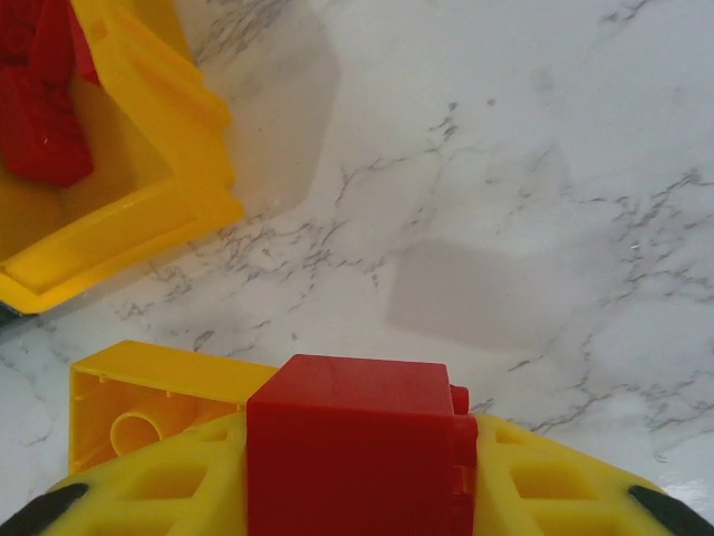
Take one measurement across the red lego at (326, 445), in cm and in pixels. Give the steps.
Physical size ~ 3.9 cm
Edge pixels: (247, 445), (475, 445)
Size in pixels = 475 - 247 = 228 px
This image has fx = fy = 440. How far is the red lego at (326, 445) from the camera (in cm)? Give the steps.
Depth = focal length * physical size / size in pixels = 440 * 3.9 / 228 = 7.5 cm
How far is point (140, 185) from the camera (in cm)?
22.3
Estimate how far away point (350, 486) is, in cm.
7.1
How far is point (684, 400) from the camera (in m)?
0.16
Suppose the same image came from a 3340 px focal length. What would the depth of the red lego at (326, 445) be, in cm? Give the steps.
Depth = focal length * physical size / size in pixels = 3340 * 3.9 / 228 = 57.1 cm
